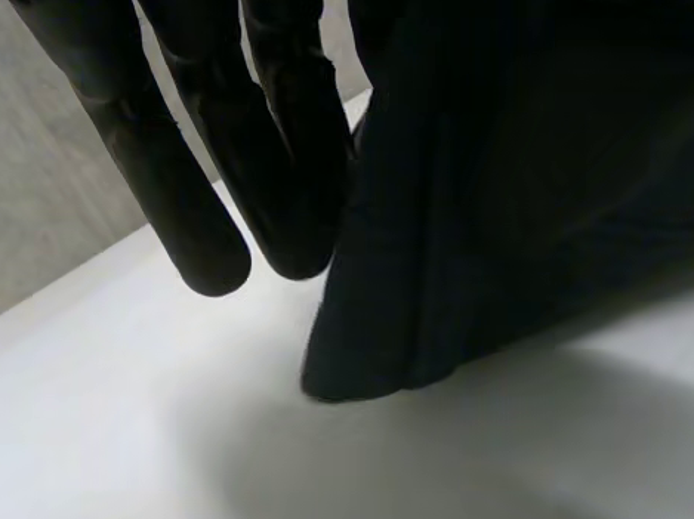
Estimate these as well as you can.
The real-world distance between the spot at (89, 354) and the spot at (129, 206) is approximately 23.1 centimetres.
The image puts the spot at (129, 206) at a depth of 57.9 centimetres.
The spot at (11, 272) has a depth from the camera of 53.0 centimetres.
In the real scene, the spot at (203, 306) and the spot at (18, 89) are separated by 30.4 centimetres, point to point.
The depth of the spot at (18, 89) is 52.3 centimetres.
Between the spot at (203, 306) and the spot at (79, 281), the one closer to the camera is the spot at (203, 306).
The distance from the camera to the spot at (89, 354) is 38.3 centimetres.
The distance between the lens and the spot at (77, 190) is 55.4 centimetres.
